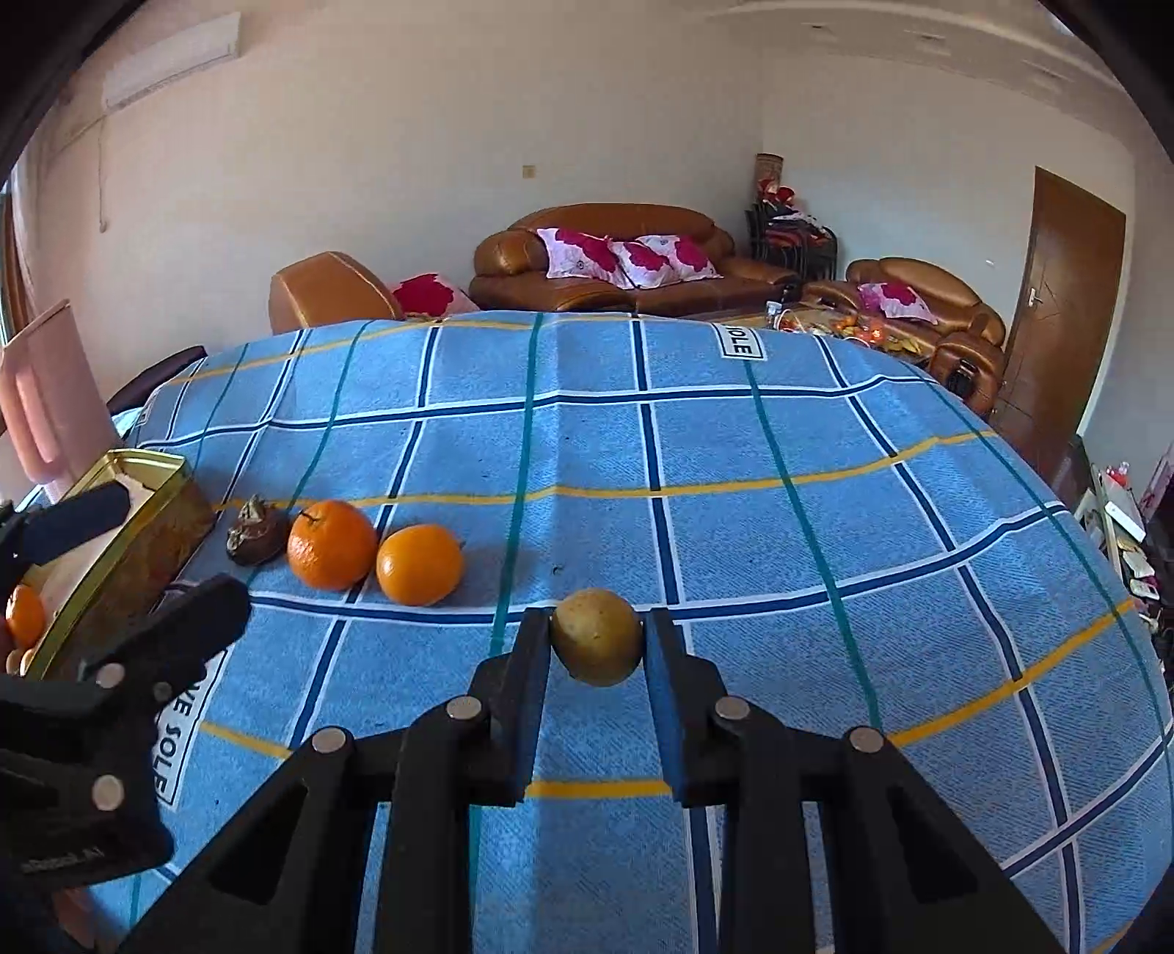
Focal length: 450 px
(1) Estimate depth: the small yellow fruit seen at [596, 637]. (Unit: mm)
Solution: Around 108 mm.
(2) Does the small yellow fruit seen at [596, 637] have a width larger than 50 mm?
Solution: No.
